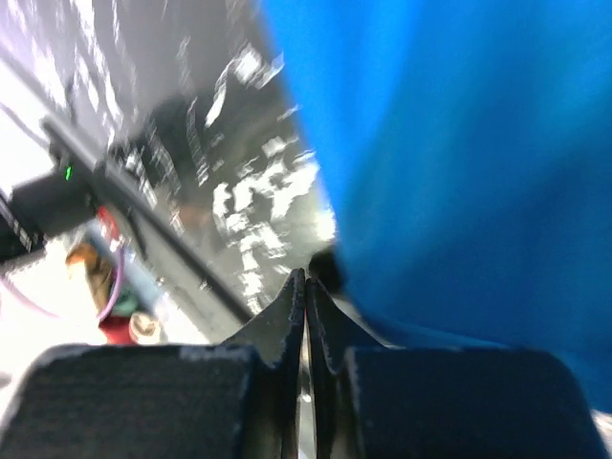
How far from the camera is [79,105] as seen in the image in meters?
0.281

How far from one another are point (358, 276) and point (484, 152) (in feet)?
0.209

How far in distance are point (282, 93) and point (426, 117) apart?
4.6 centimetres

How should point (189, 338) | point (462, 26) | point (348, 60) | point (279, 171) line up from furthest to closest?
point (189, 338)
point (279, 171)
point (348, 60)
point (462, 26)

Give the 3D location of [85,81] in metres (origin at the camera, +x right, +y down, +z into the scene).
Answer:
(-0.145, -0.098, 0.239)

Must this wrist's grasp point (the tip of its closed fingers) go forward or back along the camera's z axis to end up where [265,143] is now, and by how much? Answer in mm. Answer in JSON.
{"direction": "back", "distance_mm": 24}

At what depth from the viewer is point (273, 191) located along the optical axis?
13.7 centimetres

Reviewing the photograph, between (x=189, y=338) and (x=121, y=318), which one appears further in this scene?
(x=121, y=318)

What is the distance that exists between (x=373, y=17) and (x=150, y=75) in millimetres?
125

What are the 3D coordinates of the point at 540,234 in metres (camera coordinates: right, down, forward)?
(0.046, 0.000, 0.073)

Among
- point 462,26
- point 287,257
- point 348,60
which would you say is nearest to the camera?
point 462,26

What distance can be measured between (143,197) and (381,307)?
0.224m

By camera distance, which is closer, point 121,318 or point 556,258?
point 556,258

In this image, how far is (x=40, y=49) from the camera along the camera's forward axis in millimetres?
281

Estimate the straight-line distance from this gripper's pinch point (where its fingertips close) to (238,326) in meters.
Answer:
0.138

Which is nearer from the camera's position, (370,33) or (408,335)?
(370,33)

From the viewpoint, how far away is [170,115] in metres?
0.170

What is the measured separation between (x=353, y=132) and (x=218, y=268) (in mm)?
164

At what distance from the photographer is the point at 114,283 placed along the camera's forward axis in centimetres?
68.5

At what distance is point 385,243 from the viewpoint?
0.107 metres

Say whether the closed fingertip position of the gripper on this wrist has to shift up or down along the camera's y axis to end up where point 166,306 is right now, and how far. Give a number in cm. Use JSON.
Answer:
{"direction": "down", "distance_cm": 7.7}

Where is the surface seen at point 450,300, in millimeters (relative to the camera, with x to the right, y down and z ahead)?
(38, 18, 100)

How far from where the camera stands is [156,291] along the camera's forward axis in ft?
1.638

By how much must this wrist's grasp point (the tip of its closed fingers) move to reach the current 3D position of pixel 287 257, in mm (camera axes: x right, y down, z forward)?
(-8, -9, 8)

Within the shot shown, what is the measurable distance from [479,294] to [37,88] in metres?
0.448

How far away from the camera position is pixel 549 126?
62 mm

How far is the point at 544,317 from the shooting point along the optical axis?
0.082 m
